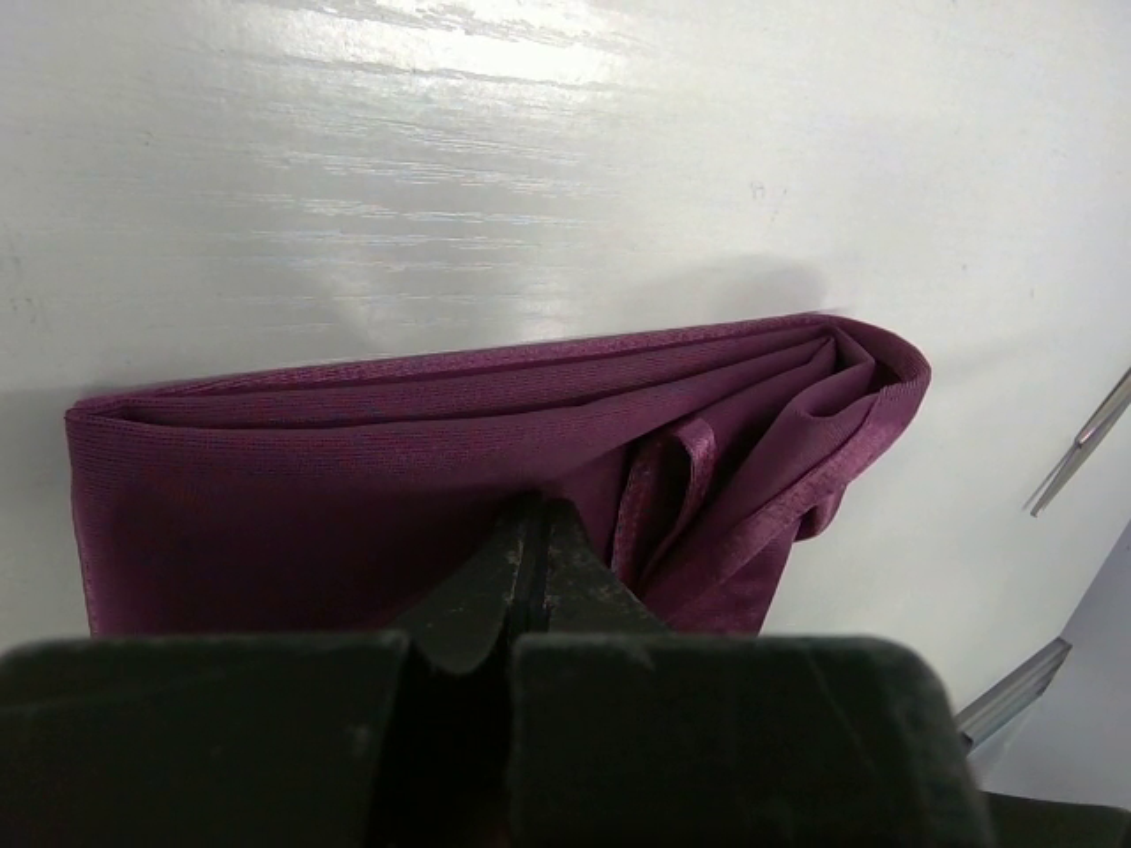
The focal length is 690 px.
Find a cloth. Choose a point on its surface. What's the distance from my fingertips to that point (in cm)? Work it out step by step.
Where the fingertips would meet: at (543, 509), depth ≈ 14.9 cm
Cloth: at (301, 499), depth ≈ 11.1 cm
Ahead = object depth - fingertip depth = 11.1 - 14.9 = -3.8 cm
Right of the fingertips ≈ -3.8 cm
Down from the fingertips ≈ -0.6 cm
Distance = √(ahead² + right² + down²) = √((-3.8)² + (-3.8)² + (-0.6)²) = 5.4 cm
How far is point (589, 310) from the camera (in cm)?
13.8
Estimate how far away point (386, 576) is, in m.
0.131
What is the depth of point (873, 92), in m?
0.158
